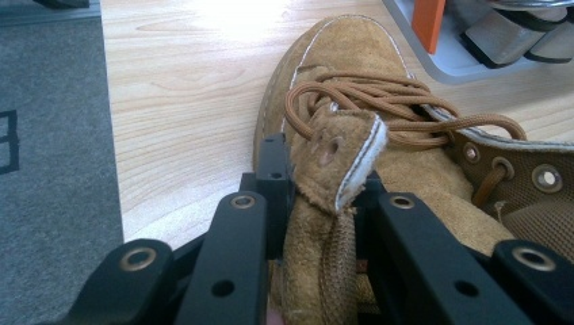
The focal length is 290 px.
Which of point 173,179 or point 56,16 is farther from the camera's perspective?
point 56,16

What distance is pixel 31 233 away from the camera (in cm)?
73.5

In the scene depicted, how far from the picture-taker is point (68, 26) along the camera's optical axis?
3.241 feet

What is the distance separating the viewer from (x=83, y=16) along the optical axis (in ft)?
3.317

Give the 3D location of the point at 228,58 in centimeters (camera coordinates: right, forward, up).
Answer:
(-5.0, 25.6, 9.0)

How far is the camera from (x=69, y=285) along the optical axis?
704 millimetres

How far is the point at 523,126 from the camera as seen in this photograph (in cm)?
27.5

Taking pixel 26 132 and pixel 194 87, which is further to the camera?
pixel 26 132

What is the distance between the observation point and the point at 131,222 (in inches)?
7.54

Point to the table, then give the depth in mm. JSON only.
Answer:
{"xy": [224, 16], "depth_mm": 276}

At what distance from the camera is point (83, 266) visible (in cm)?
72.4

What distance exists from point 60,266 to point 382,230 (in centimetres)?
90.0

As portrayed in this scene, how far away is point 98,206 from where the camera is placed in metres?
0.782

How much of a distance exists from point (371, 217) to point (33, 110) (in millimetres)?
1107

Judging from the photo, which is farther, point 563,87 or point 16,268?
point 16,268

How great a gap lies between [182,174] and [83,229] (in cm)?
72.6

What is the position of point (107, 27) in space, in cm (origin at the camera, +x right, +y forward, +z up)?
(-15.4, 25.2, 11.6)

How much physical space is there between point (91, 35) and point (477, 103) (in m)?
1.162
